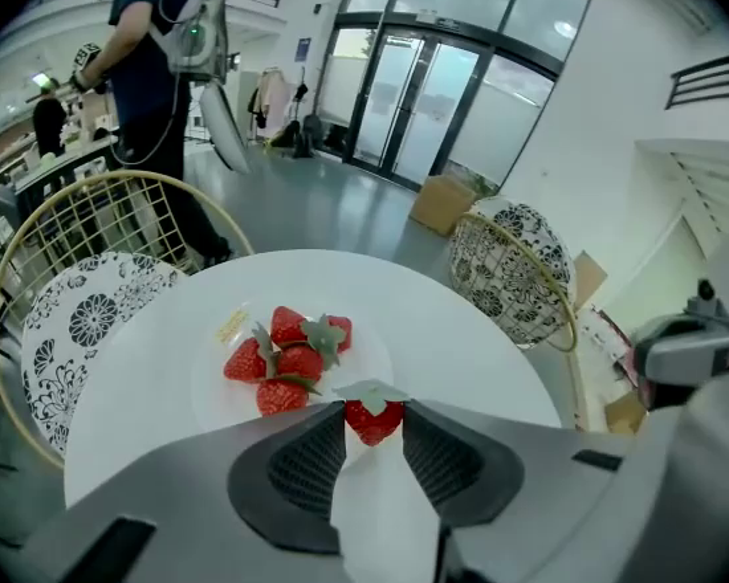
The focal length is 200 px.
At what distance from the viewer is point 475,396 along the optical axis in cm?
16.5

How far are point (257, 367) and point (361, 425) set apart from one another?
7.3 cm

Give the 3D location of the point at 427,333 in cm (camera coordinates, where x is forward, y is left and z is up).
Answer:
(20.9, -6.9, -4.5)

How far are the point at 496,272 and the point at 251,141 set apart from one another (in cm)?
470.6

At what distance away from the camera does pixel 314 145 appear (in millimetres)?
3213

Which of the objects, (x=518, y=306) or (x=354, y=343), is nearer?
(x=354, y=343)

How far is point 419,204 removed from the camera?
2098mm

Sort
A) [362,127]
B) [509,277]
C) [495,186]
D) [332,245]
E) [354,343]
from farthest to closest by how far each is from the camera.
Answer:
[362,127] > [495,186] > [332,245] > [509,277] > [354,343]

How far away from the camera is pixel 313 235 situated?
1.63 metres

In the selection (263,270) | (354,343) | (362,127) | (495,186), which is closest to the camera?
(354,343)

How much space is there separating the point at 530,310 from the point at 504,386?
31.4cm

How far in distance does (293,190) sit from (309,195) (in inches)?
8.95

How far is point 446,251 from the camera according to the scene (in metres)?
1.98

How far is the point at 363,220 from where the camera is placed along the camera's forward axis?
6.509 ft

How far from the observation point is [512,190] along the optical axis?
2.17m

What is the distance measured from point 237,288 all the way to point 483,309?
587mm

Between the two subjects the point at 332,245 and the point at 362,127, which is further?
the point at 362,127

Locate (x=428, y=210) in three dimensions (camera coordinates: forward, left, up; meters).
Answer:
(2.078, -0.701, 0.906)

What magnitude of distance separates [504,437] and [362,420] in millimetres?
73

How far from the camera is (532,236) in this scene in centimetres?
32.3

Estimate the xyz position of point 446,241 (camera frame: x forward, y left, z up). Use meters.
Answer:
(2.137, -0.913, 0.569)

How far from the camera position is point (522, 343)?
1.441 feet

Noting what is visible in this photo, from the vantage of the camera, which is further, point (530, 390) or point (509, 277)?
point (509, 277)
